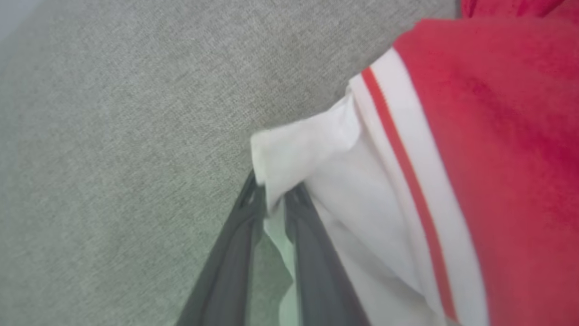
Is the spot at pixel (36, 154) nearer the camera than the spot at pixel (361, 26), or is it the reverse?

spot at pixel (361, 26)

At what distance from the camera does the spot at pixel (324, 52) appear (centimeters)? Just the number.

10.6

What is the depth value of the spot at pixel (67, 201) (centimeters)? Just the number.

12.0

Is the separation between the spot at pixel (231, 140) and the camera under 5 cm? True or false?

false

